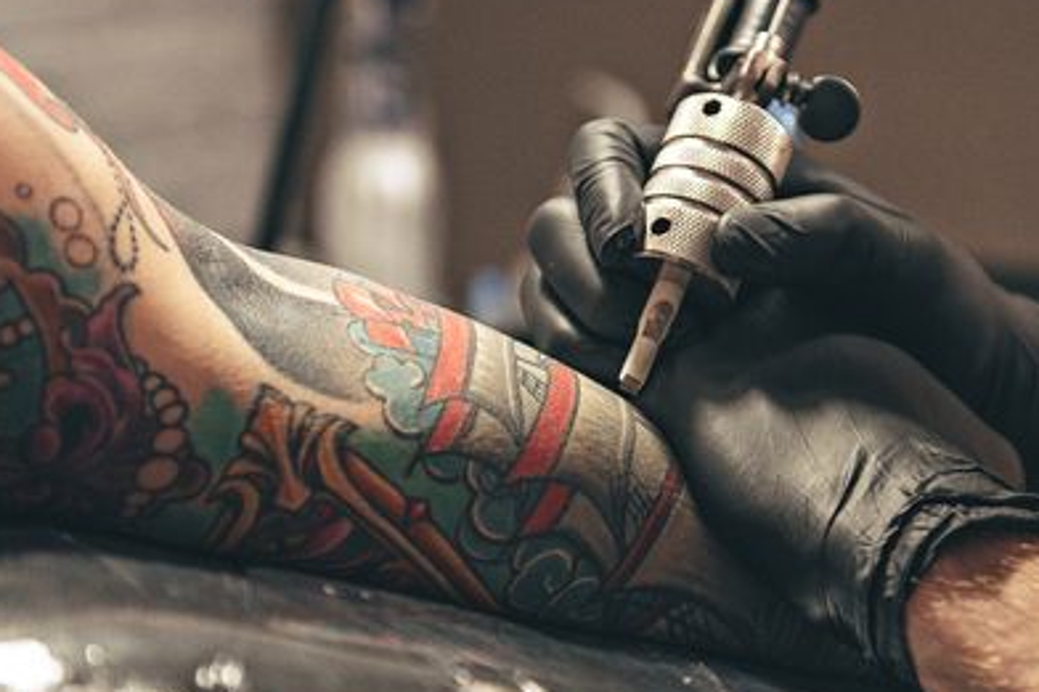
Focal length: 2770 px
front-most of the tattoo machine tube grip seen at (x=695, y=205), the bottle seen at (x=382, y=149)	tattoo machine tube grip
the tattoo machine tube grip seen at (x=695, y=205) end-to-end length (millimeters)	88
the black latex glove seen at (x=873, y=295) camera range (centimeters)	81.7
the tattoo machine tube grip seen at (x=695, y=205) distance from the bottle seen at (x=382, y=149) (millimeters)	773
